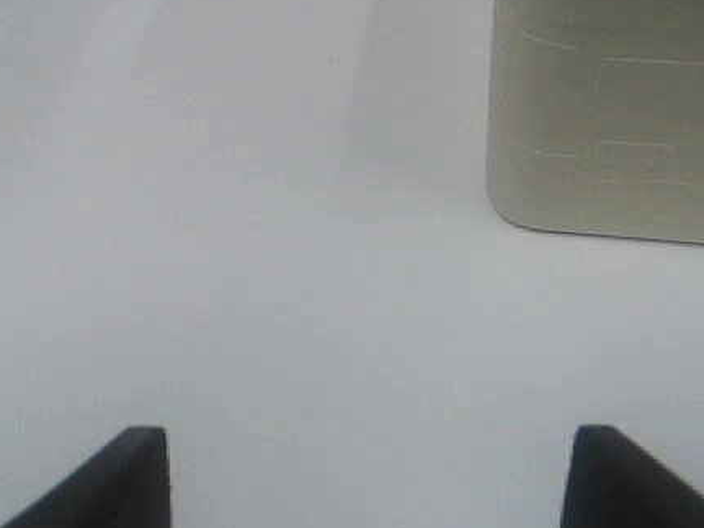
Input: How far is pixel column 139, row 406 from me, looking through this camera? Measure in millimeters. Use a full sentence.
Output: Pixel column 139, row 406 has a depth from the camera of 394 mm.
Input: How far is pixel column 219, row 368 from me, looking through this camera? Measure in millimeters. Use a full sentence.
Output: Pixel column 219, row 368 has a depth from the camera of 407 mm.
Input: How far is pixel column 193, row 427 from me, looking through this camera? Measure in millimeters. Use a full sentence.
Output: Pixel column 193, row 427 has a depth from the camera of 387 mm.
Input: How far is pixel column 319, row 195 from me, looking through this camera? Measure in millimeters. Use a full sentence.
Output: Pixel column 319, row 195 has a depth from the camera of 481 mm.
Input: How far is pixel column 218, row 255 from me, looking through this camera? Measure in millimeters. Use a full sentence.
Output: Pixel column 218, row 255 has a depth from the camera of 452 mm.
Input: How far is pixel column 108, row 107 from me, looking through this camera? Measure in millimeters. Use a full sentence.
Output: Pixel column 108, row 107 has a depth from the camera of 533 mm.
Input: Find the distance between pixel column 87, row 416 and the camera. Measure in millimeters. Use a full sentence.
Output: From the viewpoint of this photo, pixel column 87, row 416 is 392 mm away.
